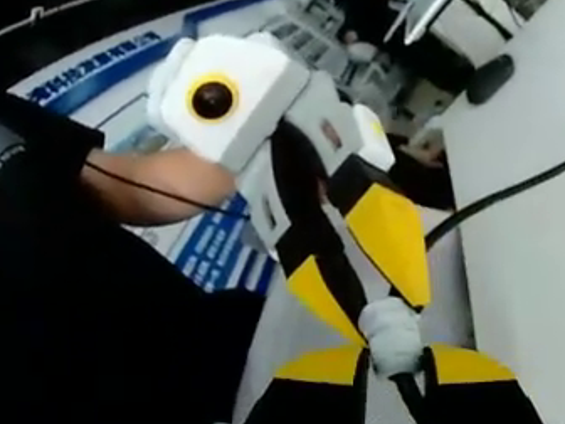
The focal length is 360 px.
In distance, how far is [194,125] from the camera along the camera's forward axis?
6.77 inches

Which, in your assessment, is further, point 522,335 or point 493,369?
point 522,335

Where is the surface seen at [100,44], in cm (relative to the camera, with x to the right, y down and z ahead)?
(-120.6, -94.8, 182.8)

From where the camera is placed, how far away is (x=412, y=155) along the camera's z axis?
976 mm

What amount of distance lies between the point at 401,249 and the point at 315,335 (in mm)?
209

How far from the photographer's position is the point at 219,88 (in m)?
0.17

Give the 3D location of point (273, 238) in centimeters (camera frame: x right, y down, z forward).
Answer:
(-0.5, 1.3, 18.1)

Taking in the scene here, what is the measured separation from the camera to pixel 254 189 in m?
0.19

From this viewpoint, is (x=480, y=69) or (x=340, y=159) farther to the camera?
(x=480, y=69)

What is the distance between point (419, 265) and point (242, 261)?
1.66m

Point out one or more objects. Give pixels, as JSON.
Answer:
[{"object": "cable gland", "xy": [396, 337]}]

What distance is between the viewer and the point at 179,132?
0.567 ft

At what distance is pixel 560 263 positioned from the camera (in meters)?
0.20

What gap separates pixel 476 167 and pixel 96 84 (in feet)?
6.34

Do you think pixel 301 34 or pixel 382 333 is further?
pixel 301 34

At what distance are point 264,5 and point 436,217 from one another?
3.49 metres

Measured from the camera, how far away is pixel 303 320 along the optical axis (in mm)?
325

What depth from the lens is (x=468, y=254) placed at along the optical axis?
31.9 centimetres
